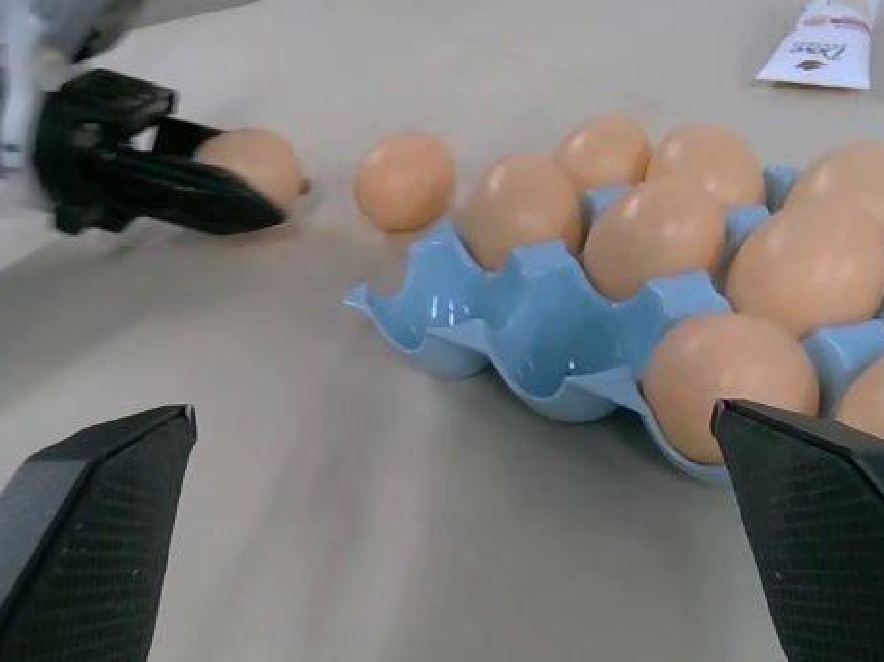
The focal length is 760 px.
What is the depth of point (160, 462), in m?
0.091
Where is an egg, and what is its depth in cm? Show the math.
Pixel: (713, 358)
Endpoints: (656, 415), (798, 342)
Size in the image = sqrt((798 - 656)**2 + (415 - 342)**2) = 160 px
True size ~ 4.0 cm
Depth = focal length * true size / size in the image = 760 * 4.0 / 160 = 19.0 cm
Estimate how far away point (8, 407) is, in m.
0.278
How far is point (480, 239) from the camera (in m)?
0.276
